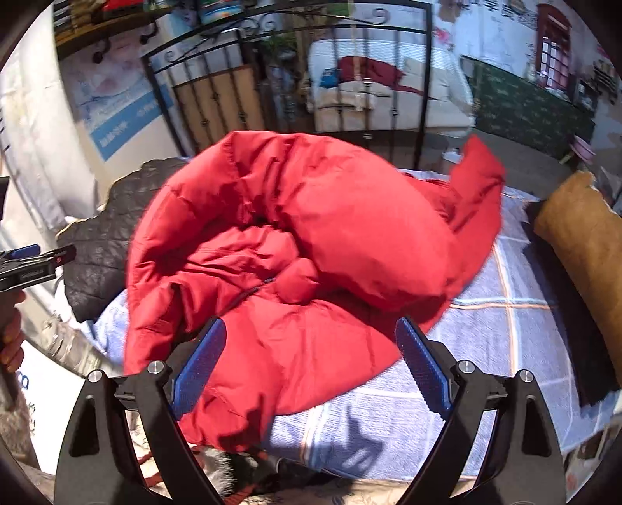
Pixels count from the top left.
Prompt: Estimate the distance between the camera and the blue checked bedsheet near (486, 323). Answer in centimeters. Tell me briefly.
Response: Looks like 30.9 cm.

